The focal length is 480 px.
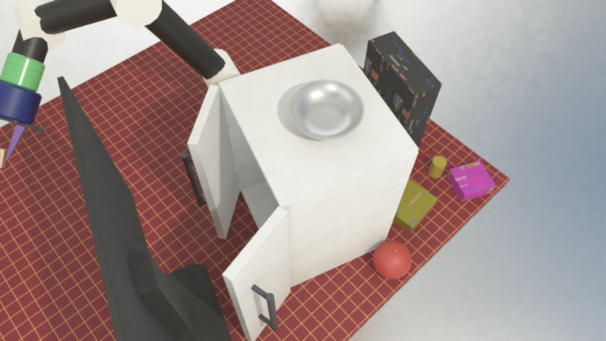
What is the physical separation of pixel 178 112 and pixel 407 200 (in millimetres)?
553

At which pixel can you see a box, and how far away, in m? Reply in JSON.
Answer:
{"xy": [402, 82], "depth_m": 0.872}

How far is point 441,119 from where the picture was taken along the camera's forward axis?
2.188 m

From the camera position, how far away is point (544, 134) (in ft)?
7.046

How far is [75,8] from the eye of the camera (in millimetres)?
784

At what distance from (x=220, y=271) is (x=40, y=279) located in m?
0.332

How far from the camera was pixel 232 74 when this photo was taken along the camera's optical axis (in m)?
0.942

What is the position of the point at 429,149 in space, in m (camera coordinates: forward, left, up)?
(1.045, -0.277, 0.047)

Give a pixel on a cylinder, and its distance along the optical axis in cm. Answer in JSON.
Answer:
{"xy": [437, 166], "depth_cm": 97.7}

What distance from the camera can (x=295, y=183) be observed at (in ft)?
2.062

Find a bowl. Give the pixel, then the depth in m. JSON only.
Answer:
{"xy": [325, 109], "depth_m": 0.692}

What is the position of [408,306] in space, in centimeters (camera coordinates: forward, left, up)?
(171.7, -38.0, -49.2)

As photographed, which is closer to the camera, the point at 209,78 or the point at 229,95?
the point at 229,95

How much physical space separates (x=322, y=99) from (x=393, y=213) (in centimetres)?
24.3

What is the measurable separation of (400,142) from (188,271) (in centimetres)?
46.9

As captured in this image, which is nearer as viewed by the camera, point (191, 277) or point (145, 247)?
point (145, 247)

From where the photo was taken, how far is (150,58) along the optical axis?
1.193m

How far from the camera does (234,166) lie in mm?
902

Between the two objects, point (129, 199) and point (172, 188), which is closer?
point (129, 199)

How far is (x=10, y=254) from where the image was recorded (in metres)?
0.907
